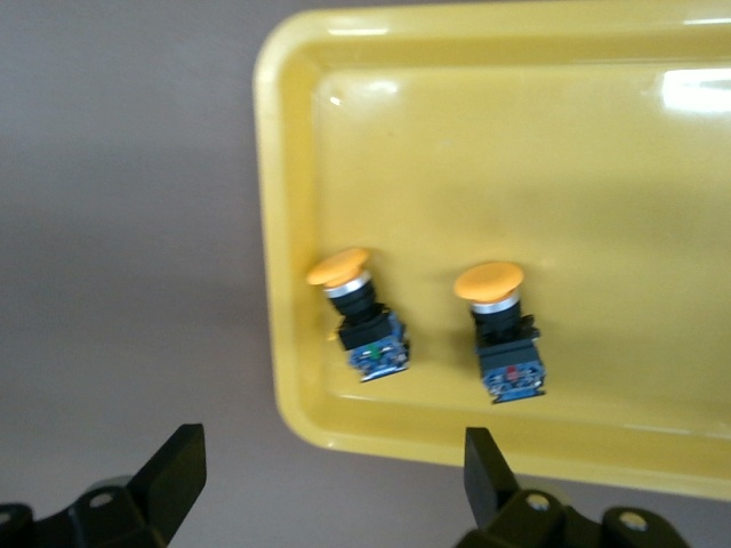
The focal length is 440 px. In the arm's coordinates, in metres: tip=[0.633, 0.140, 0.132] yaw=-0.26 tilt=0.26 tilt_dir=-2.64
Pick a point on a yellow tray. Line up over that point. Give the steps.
Yellow tray: at (549, 137)
Where the gripper would land: (383, 321)
Error right in the picture ≈ 0.090 m
Error up in the picture ≈ 0.107 m
Picture right, in the arm's axes = (cos(yaw), sin(yaw)) = (cos(-0.26), sin(-0.26)) = (0.966, -0.257)
Picture up, in the arm's axes = (-sin(yaw), cos(yaw)) = (0.257, 0.966)
Move = error right × picture right + error up × picture up = 0.090 × (0.966, -0.257) + 0.107 × (0.257, 0.966) = (0.114, 0.080) m
Goal = tip + move = (0.633, 0.140) + (0.114, 0.080) = (0.747, 0.220) m
Distance to move = √(0.114² + 0.080²) = 0.139 m
Lined up to begin with (within 0.02 m)? 0.139 ≥ 0.02, so no
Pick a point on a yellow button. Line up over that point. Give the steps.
Yellow button: at (491, 282)
Where the gripper would land: (383, 321)
Error right in the picture ≈ 0.060 m
Error up in the picture ≈ 0.030 m
Picture right, in the arm's axes = (cos(yaw), sin(yaw)) = (cos(-0.26), sin(-0.26)) = (0.966, -0.257)
Picture up, in the arm's axes = (-sin(yaw), cos(yaw)) = (0.257, 0.966)
Move = error right × picture right + error up × picture up = 0.060 × (0.966, -0.257) + 0.030 × (0.257, 0.966) = (0.066, 0.014) m
Goal = tip + move = (0.633, 0.140) + (0.066, 0.014) = (0.699, 0.154) m
Distance to move = √(0.066² + 0.014²) = 0.067 m
Lined up to begin with (within 0.02 m)? 0.067 ≥ 0.02, so no
